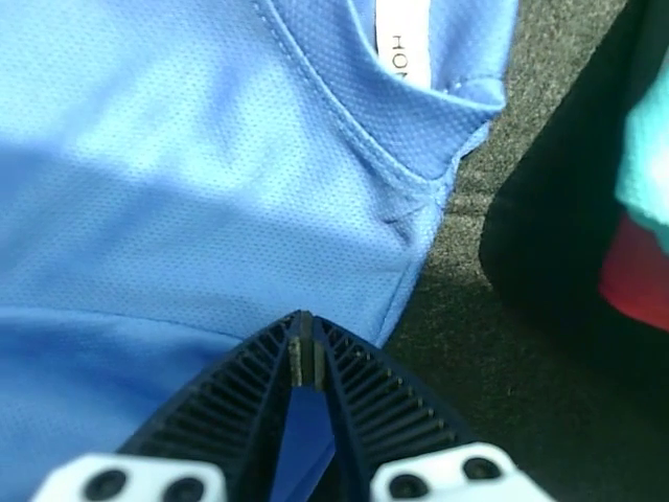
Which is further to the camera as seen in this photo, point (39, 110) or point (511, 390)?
point (511, 390)

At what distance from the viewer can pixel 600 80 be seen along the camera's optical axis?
132 mm

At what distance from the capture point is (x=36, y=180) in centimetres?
12.1

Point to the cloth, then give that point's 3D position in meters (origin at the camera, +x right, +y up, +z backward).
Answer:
(189, 188), at (-0.041, 0.016, -0.124)

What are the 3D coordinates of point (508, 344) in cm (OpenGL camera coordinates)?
(5.2, -2.9, -14.9)

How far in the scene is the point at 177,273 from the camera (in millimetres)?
131

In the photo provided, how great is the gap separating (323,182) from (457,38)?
0.165 feet

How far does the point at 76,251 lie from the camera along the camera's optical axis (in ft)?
0.42

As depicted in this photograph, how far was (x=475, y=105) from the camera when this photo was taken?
115 millimetres

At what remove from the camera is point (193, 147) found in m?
0.12

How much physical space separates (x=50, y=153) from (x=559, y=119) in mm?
136

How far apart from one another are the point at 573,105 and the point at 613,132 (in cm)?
1.5

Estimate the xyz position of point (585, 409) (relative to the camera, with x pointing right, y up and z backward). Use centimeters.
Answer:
(8.0, -5.2, -15.7)

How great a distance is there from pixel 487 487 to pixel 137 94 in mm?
118

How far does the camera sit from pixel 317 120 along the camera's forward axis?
12.5 centimetres

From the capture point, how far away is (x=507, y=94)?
0.13 meters

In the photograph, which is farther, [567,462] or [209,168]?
[567,462]

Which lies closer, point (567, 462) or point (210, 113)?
point (210, 113)
